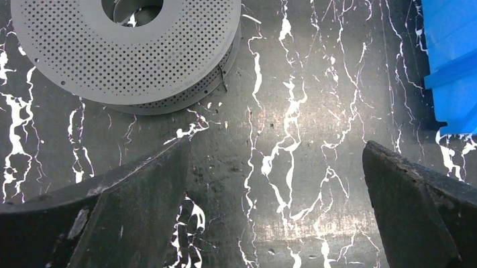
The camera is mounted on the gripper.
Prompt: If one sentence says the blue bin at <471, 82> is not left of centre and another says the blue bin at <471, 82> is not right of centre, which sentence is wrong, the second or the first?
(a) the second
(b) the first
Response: a

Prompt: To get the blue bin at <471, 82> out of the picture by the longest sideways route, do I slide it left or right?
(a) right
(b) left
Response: b

